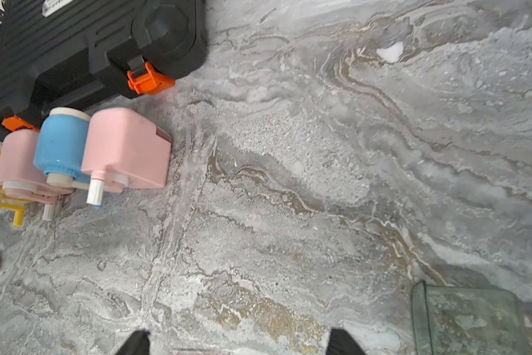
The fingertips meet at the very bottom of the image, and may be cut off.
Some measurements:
Prompt: how far left or right do the fingers have to go to be in line with the pink pencil sharpener at (127,149)
Give it in mm. Roughly is fine. Return JSON. Use signs: + is right.
Response: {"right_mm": -113}

Prompt: What's the approach-axis offset to the pink pencil sharpener at (127,149) from the fingertips in mm? Roughly is fine. Return JSON.
Response: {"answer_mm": 215}

